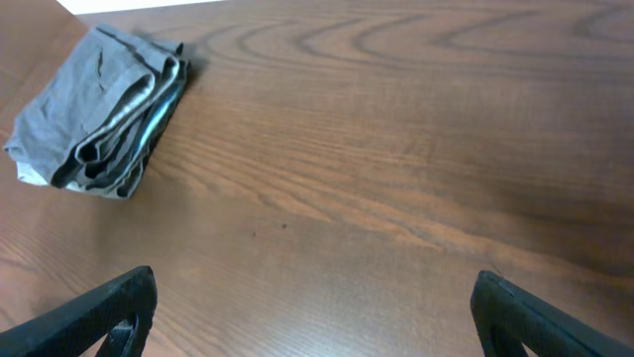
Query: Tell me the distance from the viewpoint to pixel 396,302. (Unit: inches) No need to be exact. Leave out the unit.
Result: 11
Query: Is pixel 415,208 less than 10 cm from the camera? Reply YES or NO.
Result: NO
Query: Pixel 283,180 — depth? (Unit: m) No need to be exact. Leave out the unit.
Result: 0.38
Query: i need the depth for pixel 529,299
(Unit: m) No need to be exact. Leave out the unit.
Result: 0.07
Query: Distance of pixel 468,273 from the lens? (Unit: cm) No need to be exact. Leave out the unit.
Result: 27
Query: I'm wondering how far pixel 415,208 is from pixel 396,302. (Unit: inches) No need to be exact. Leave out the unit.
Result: 4
